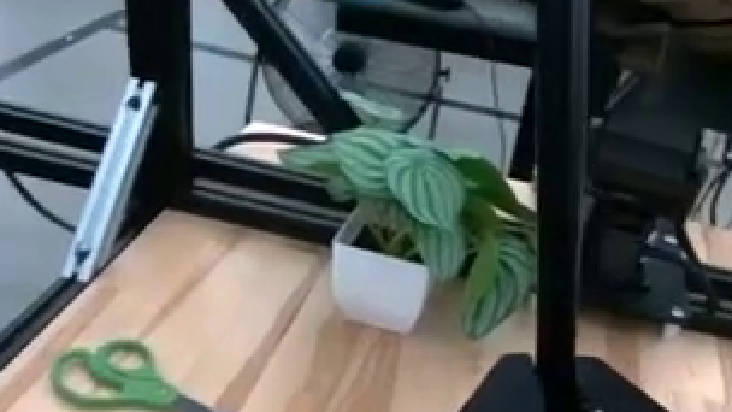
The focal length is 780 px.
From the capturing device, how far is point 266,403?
1.605 ft

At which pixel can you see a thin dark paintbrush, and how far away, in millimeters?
(550,104), 90 millimeters

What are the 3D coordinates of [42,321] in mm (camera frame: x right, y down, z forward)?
(-207, 76, 540)

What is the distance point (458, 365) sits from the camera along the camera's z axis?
0.533m

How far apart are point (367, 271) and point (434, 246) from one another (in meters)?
0.067

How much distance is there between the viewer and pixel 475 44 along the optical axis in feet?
3.306

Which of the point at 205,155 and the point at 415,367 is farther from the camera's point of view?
the point at 205,155

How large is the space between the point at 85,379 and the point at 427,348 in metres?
0.217

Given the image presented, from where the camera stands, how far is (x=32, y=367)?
50.3 centimetres

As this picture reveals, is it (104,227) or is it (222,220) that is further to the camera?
(222,220)

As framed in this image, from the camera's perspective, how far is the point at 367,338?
1.807 ft

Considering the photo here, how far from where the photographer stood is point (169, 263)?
0.605 meters

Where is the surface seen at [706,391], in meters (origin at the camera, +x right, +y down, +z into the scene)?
(0.245, 0.133, 0.529)

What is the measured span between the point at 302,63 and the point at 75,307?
8.96 inches

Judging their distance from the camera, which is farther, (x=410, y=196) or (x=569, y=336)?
(x=410, y=196)

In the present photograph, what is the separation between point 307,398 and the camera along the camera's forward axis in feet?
1.626

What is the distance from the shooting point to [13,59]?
120.12 inches

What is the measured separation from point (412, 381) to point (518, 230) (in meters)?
0.123
